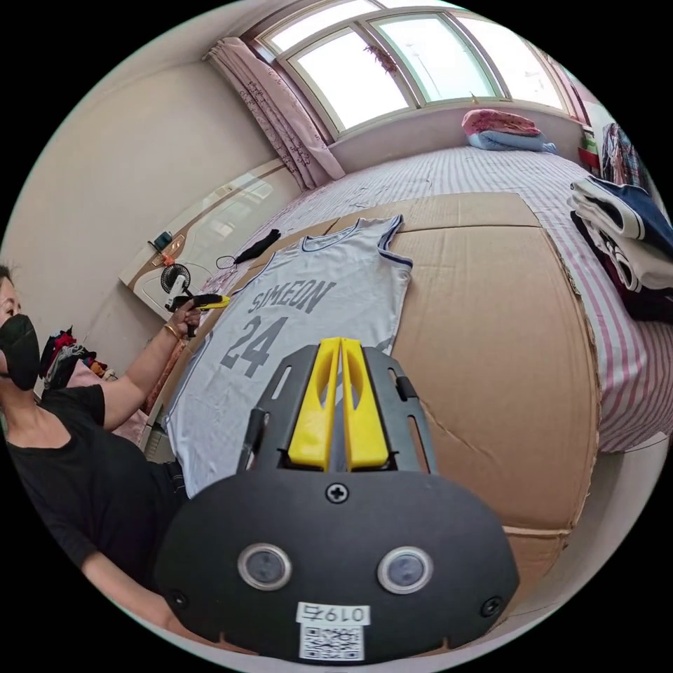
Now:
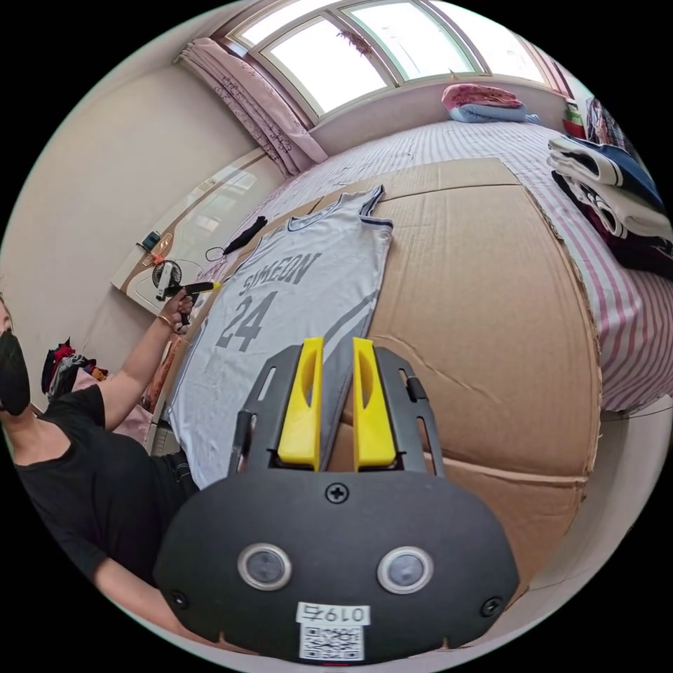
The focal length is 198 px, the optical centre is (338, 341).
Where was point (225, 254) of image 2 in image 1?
[236, 263]
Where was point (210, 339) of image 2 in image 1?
[215, 355]
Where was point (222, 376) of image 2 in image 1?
[225, 398]
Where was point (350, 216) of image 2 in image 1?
[368, 246]
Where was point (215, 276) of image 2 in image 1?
[224, 285]
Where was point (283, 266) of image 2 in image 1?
[295, 289]
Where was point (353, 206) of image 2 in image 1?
[371, 234]
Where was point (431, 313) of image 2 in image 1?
[446, 369]
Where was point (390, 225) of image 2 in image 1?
[410, 264]
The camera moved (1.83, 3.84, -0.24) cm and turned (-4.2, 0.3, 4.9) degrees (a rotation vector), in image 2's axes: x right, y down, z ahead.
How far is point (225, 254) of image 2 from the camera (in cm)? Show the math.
Same point in image 1: (236, 263)
Lens distortion: too large to triangulate
Depth ≈ 120.0 cm
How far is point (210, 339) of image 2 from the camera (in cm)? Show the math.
Same point in image 1: (215, 355)
Lens distortion: too large to triangulate
Depth ≈ 52.5 cm
